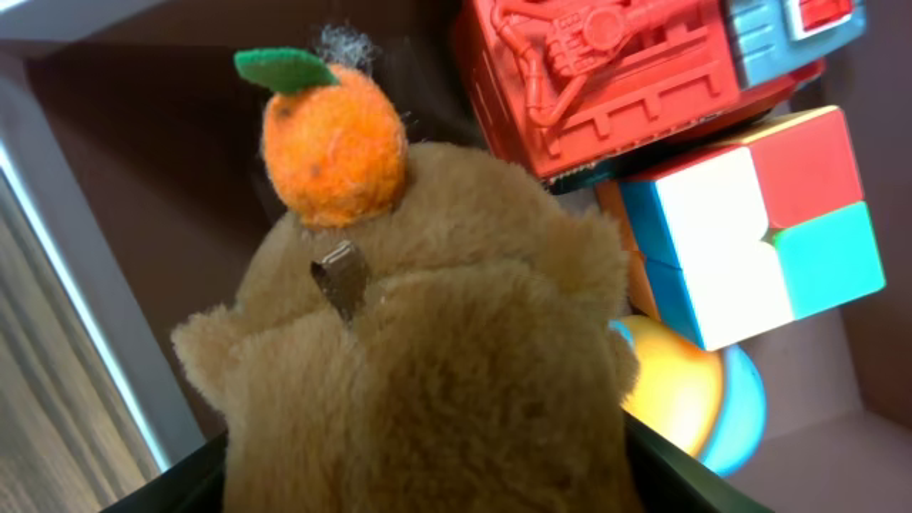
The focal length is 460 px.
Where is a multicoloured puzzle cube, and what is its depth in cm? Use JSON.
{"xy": [748, 234], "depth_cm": 11.6}
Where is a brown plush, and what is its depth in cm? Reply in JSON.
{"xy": [432, 408], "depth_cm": 6.2}
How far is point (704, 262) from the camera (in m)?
0.117
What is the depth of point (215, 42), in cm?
9.9
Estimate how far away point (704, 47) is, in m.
0.092
